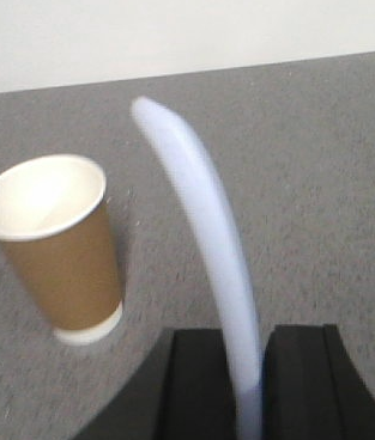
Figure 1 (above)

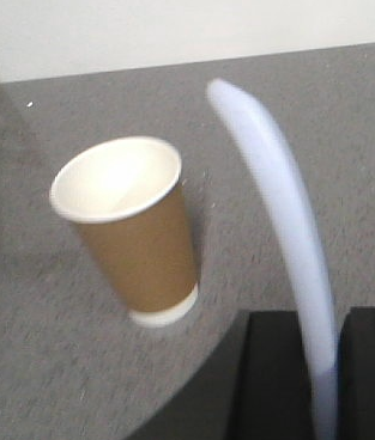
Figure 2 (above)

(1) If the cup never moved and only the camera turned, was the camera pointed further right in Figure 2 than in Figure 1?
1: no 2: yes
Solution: 1
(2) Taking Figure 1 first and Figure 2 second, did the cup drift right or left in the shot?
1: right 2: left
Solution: 1
